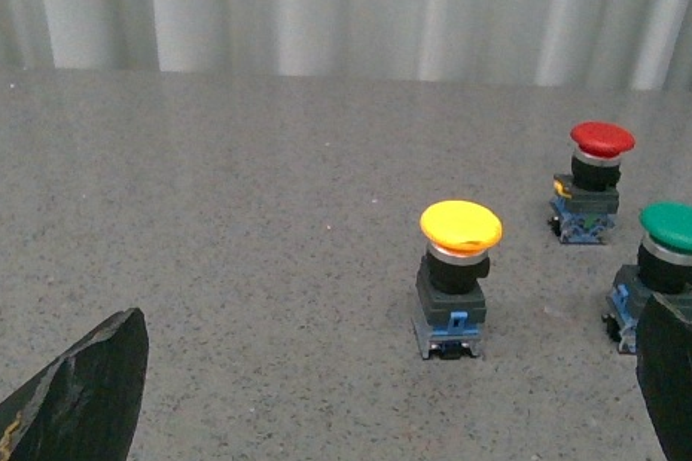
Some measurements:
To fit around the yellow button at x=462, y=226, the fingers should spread 3.9 cm.
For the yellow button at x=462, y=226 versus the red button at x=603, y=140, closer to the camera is the yellow button.
